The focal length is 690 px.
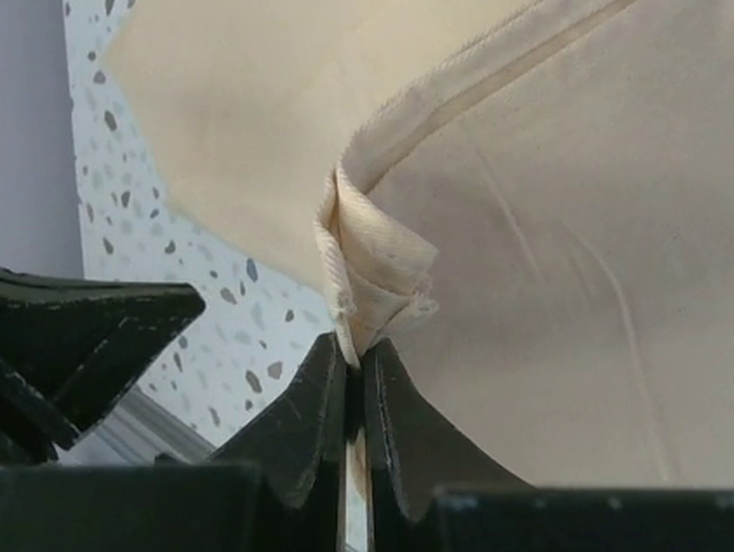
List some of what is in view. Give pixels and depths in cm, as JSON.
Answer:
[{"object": "cloth", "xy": [376, 249], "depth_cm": 13.6}]

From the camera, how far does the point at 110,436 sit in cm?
76.5

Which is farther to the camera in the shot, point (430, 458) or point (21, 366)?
point (21, 366)

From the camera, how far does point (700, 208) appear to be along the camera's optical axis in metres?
0.243

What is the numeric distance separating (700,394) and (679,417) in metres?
0.012

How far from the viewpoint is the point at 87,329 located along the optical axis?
0.287m

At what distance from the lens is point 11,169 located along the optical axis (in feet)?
2.199

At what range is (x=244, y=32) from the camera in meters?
0.461

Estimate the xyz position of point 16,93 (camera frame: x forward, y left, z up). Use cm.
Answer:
(65.2, 33.8, 17.6)

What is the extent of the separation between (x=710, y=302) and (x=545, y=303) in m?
0.071

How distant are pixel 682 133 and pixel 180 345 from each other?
49.5 centimetres

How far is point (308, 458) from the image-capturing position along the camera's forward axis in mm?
81

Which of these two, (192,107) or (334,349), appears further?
(192,107)

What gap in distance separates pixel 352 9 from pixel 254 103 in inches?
4.31

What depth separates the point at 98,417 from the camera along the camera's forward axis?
0.297 meters

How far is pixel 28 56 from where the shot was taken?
64.9cm

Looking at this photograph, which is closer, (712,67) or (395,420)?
(395,420)

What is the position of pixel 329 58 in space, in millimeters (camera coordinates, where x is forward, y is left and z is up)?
(417, 23, 133)
